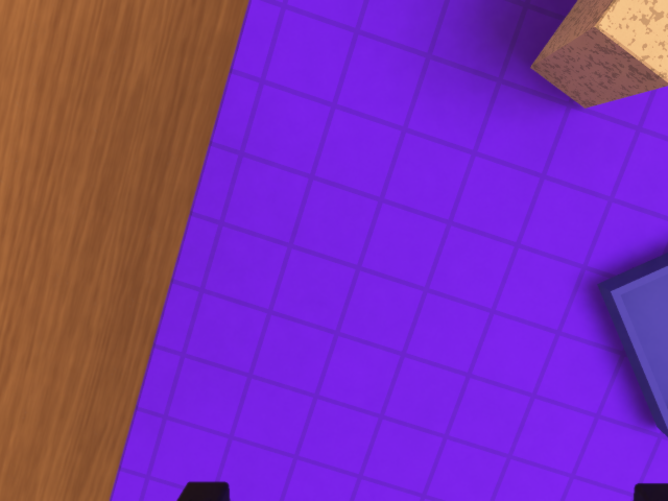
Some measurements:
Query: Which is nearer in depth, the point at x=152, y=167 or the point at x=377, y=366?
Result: The point at x=377, y=366
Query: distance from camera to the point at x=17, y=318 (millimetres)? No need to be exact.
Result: Around 1221 millimetres
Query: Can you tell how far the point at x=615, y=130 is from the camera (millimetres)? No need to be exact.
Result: Around 296 millimetres
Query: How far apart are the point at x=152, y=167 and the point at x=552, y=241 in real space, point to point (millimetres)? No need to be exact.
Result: Around 987 millimetres
